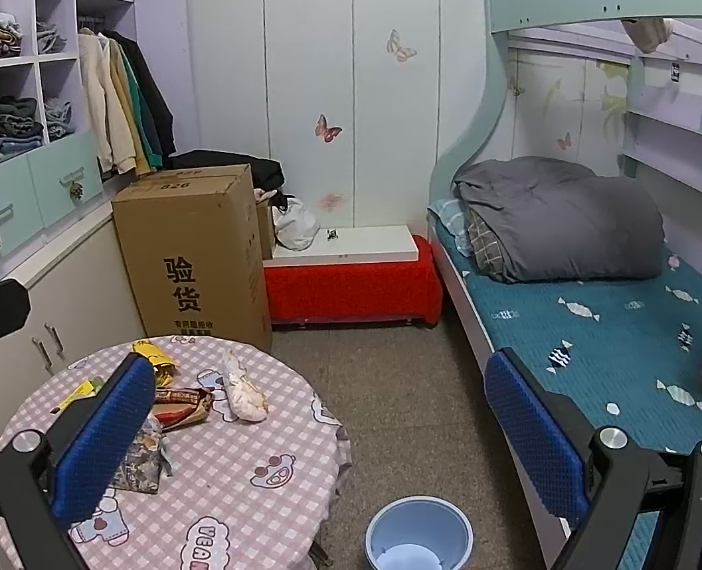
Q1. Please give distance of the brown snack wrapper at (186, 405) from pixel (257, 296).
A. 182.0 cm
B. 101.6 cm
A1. B. 101.6 cm

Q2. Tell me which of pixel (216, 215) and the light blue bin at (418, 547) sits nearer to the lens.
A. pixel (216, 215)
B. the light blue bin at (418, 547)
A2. B. the light blue bin at (418, 547)

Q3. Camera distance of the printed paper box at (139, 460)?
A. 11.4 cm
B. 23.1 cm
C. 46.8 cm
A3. C. 46.8 cm

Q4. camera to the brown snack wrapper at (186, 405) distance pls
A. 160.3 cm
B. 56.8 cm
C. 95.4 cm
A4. B. 56.8 cm

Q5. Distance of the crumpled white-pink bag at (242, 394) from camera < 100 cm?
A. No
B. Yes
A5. B. Yes

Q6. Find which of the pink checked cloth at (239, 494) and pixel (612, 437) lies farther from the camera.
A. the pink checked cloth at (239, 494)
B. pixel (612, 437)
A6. A. the pink checked cloth at (239, 494)

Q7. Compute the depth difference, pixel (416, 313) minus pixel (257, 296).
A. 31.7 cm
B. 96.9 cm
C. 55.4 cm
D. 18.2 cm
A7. A. 31.7 cm

